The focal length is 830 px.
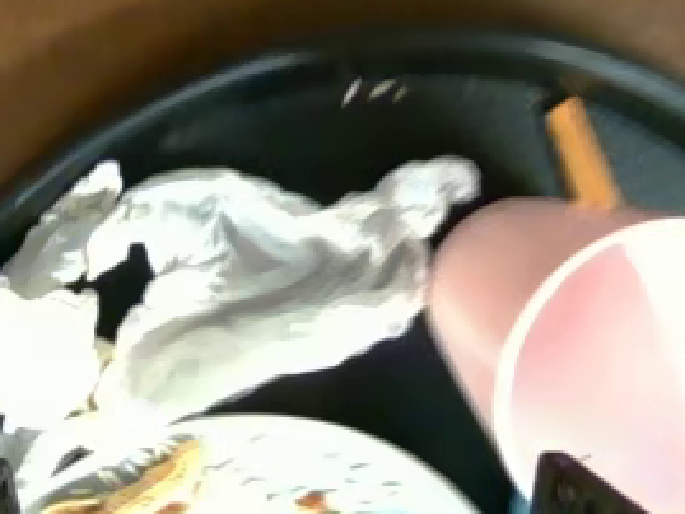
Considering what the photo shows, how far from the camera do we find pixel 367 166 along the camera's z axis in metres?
0.250

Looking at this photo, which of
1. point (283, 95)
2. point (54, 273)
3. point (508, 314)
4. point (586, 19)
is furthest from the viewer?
point (586, 19)

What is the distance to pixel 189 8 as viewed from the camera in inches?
9.24

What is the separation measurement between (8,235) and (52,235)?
0.012 metres

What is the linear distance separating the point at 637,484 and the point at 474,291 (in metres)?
0.060

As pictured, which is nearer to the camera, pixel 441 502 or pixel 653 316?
pixel 653 316

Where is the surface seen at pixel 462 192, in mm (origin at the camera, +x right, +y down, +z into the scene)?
(36, -20, 253)

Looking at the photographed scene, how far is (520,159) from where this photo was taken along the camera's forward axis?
259 millimetres

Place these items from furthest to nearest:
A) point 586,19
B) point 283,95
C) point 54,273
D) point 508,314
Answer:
point 586,19, point 283,95, point 54,273, point 508,314

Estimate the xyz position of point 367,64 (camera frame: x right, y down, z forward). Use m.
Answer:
(0.007, -0.056, 0.237)

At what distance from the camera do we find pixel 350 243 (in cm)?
24.3

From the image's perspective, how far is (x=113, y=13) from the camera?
0.756ft

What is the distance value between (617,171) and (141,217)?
14.8cm

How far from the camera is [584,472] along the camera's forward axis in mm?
88

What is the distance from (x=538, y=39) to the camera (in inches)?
9.44

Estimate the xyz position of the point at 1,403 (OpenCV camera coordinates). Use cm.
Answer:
(-9.5, 4.1, 22.6)

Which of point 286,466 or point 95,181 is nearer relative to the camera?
point 95,181

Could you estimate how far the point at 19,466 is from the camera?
234 millimetres

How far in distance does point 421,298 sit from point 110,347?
92 millimetres

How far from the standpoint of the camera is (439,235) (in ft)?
0.844

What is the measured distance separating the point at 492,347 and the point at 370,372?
0.277ft

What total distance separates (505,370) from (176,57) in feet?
0.426

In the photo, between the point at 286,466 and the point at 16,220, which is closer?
the point at 16,220
